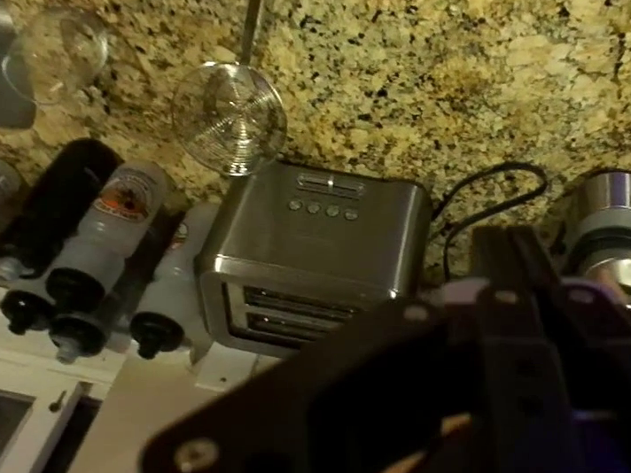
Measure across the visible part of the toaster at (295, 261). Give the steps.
Real size: about 25.6 cm
Edges: (203, 247), (418, 280)
Size in the image = sqrt((418 - 203)^2 + (280 - 247)^2) = 218 px
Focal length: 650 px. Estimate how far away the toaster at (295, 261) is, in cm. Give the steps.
Depth = focal length * real size / size in the image = 650 * 25.6 / 218 = 76.3 cm
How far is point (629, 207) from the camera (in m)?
0.76
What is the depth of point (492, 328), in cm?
11.5
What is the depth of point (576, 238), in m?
0.79
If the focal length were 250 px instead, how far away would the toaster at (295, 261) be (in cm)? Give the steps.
Depth = focal length * real size / size in the image = 250 * 25.6 / 218 = 29.4 cm
